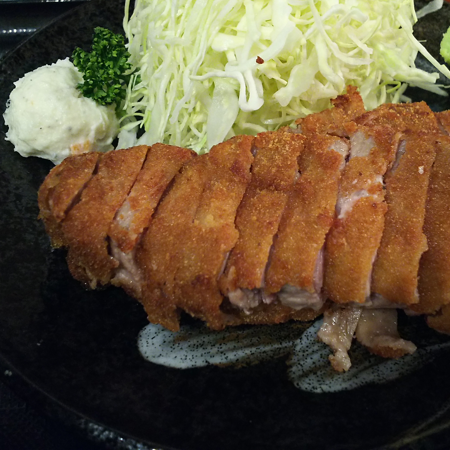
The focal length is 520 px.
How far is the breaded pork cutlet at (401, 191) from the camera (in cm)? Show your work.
Opposite edges: (397, 103), (411, 305)
True size ≈ 7.9 cm
Size in the image = √((411 − 397)² + (305 − 103)²) = 202 px
Depth = focal length × true size ÷ size in the image = 520 × 7.9 ÷ 202 = 20.3 cm
